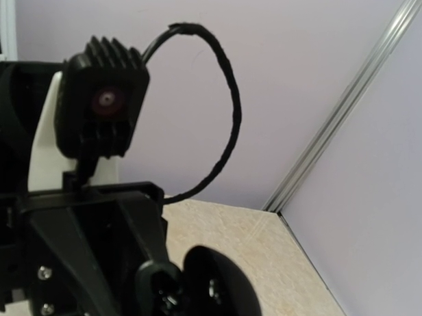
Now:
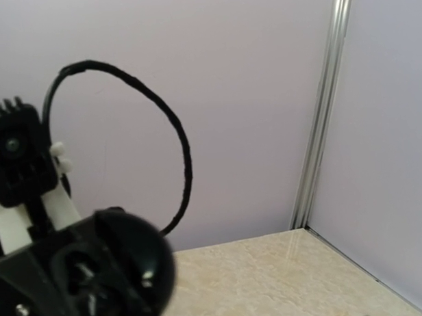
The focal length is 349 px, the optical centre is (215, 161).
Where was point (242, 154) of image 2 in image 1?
[251, 123]
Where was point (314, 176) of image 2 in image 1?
[305, 169]
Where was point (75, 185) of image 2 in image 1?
hidden
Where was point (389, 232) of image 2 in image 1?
[356, 250]
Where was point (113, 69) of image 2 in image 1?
moved
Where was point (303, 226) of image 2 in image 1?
[276, 211]
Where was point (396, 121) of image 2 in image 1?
[406, 153]
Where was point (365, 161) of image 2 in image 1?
[360, 177]
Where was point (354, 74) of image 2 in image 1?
[384, 92]
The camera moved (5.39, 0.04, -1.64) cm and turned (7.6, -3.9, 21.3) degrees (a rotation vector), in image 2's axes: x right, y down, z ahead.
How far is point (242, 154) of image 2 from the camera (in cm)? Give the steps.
Same point in image 1: (251, 123)
Lens distortion: small
Without the rotation = (251, 123) rotated by (-7.6, 3.9, -21.3) degrees = (266, 153)
Disparity in x = 266 - 242 = 24 px
Pixels from centre = 266 - 215 = 51 px
Depth = (focal length × move right - pixels from centre × move ahead) / disparity = (349 × 5.39 - 51 × (-1.64)) / 24 = (1881.11 - (-83.64)) / 24 = 1964.75 / 24 = 81.9 cm
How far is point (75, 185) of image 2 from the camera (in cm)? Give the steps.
Same point in image 1: hidden, so can't triangulate
Depth by eye ≈ 63.9 cm
